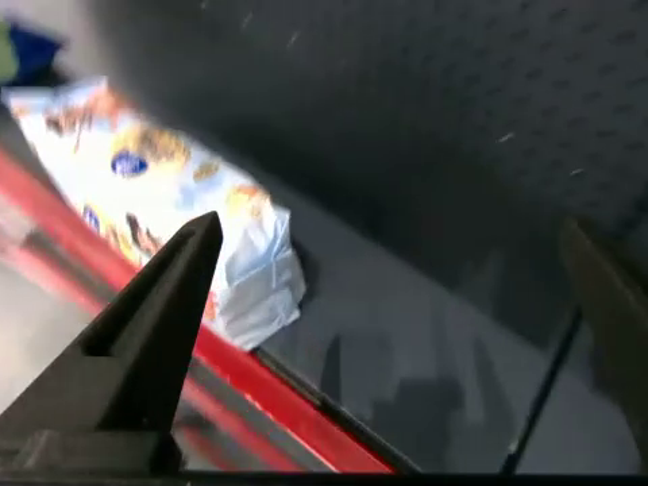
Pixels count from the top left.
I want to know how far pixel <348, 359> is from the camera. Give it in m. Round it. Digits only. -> 0.33
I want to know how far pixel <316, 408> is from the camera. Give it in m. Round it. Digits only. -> 0.31
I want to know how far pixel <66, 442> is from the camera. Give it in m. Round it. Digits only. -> 0.06
